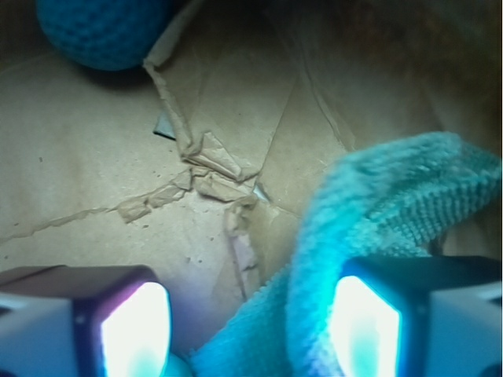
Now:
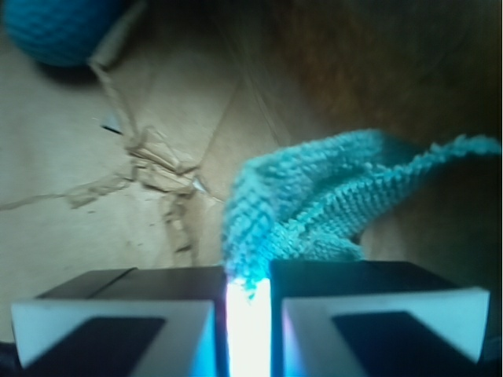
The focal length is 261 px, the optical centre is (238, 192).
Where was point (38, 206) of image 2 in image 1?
[90, 221]
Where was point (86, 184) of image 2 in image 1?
[140, 195]
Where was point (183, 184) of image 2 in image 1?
[244, 193]
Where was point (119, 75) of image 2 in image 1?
[171, 75]
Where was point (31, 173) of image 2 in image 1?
[81, 184]
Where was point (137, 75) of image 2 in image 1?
[188, 76]
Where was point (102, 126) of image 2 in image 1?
[154, 132]
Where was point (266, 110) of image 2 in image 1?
[328, 109]
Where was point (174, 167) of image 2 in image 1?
[234, 175]
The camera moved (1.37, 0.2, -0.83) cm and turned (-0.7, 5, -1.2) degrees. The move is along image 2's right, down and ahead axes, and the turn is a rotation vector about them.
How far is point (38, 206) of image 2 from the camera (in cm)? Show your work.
Same point in image 1: (90, 221)
Lens distortion: too large to triangulate
Depth ≈ 7.9 cm
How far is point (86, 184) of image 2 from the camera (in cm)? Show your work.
Same point in image 1: (140, 195)
Lens distortion: small
Without the rotation = (140, 195) rotated by (0.7, -5, 1.2) degrees = (113, 189)
Parallax in x = 113 - 86 = 27 px
Pixels from centre = 113 - 238 = -125 px
Depth = (focal length * move right - pixels from centre * move ahead) / parallax = (261 * 1.37 - (-125) * (-0.83)) / 27 = (357.57 - 103.75) / 27 = 253.82 / 27 = 9.4 cm
